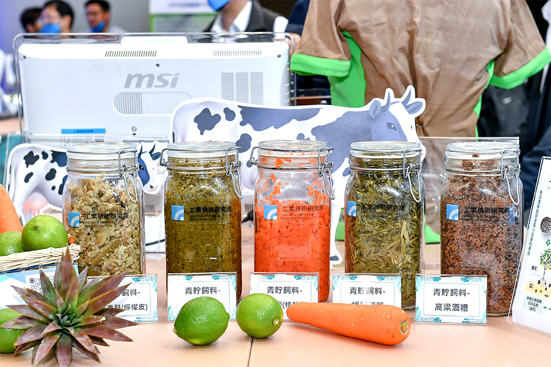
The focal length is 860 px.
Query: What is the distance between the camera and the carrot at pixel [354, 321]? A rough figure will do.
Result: 105 cm
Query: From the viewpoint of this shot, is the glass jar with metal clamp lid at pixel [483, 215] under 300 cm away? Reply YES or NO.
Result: YES
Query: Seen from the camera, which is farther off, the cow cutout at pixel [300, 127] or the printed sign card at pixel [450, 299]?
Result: the cow cutout
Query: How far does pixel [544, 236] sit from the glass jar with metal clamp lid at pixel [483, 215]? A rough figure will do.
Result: 8 cm
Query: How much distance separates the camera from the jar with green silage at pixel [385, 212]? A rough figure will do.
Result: 110 cm
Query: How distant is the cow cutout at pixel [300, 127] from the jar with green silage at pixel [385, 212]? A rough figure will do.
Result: 27 cm
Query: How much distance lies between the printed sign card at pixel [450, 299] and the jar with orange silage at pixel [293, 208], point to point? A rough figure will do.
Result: 23 cm
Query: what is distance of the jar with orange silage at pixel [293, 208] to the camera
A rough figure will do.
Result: 111 cm
